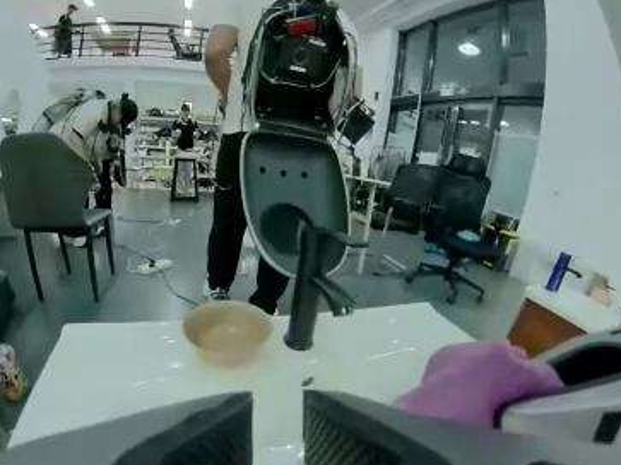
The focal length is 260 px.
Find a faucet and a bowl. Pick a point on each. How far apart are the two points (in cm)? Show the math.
Faucet: pixel (305, 286), depth ≈ 31.8 cm
Bowl: pixel (231, 334), depth ≈ 34.6 cm
Difference in the image plane ≈ 11.9 cm
Depth difference = 34.6 − 31.8 = 2.8 cm
Distance = √(difference in the image plane² + depth difference²) = √(11.9² + 2.8²) = 12.2 cm
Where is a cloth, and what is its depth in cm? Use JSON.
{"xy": [479, 385], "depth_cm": 11.1}
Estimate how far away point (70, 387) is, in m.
0.23
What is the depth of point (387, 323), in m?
0.43
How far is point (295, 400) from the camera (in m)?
0.28
